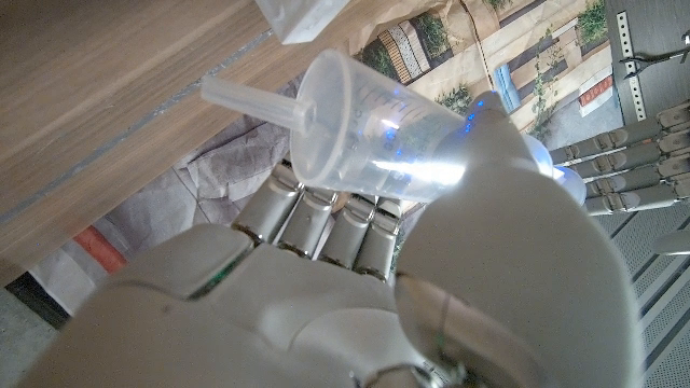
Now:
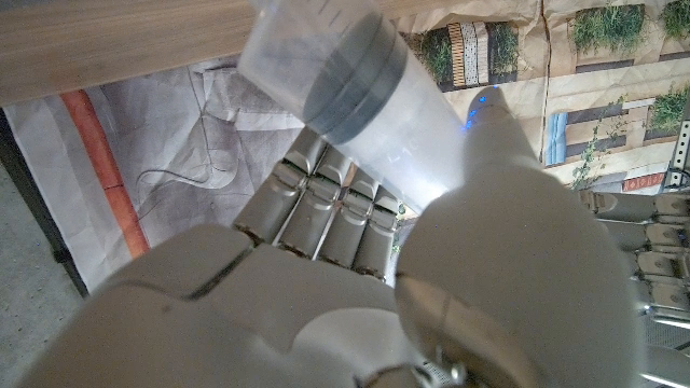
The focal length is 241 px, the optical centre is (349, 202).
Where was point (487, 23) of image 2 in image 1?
[411, 19]
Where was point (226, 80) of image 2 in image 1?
[209, 163]
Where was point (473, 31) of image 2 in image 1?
[402, 32]
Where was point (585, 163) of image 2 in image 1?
[540, 97]
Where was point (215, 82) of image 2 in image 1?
[199, 169]
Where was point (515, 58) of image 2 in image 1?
[446, 38]
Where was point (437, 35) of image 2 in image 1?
[372, 48]
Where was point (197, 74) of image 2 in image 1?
[183, 170]
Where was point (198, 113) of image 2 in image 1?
[195, 201]
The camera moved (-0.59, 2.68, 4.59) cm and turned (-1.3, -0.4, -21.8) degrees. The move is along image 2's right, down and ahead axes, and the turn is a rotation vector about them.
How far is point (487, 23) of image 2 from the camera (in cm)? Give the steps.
In image 1: (411, 19)
Lens distortion: small, but non-square pixels can throw off triangulation
Depth ≈ 52.6 cm
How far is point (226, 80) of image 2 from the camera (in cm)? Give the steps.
In image 1: (209, 163)
Lens distortion: small, but non-square pixels can throw off triangulation
Depth ≈ 47.5 cm
